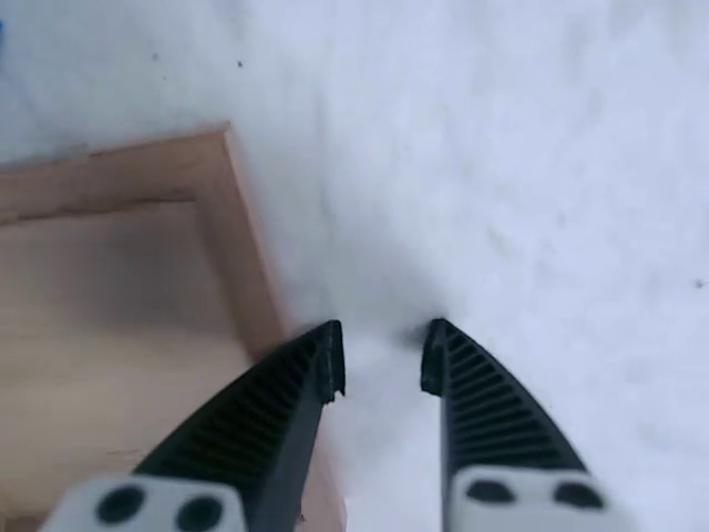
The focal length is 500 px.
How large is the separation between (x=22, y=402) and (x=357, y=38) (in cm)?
13.3

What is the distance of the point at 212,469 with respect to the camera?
0.08 m

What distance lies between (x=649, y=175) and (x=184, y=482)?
105mm

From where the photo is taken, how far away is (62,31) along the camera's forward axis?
92 mm

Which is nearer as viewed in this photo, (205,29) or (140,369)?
(205,29)

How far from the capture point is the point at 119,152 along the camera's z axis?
10.5 cm

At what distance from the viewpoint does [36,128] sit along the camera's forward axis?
0.338 feet

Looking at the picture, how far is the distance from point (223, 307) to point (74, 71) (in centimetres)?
5.9

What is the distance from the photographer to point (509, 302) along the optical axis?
0.399ft

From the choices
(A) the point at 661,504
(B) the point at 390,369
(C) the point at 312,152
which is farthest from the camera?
(A) the point at 661,504

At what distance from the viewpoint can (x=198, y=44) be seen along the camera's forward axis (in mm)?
93

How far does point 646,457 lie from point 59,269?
16.9cm

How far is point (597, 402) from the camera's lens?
138 mm

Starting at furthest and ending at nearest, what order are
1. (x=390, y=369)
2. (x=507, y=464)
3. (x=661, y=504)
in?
1. (x=661, y=504)
2. (x=390, y=369)
3. (x=507, y=464)

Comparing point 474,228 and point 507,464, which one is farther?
point 474,228

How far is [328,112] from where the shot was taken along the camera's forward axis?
0.10 meters

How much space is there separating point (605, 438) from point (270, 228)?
0.11 metres

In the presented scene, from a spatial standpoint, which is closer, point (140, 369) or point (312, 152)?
point (312, 152)

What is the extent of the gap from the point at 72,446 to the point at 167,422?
1.25 inches

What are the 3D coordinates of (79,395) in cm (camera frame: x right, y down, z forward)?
(-7.9, 3.6, 13.9)

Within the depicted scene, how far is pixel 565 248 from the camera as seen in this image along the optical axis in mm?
113

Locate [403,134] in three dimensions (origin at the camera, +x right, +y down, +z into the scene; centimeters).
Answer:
(0.8, -2.7, 10.1)

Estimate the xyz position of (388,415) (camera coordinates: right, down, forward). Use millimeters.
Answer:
(7, 43, 143)
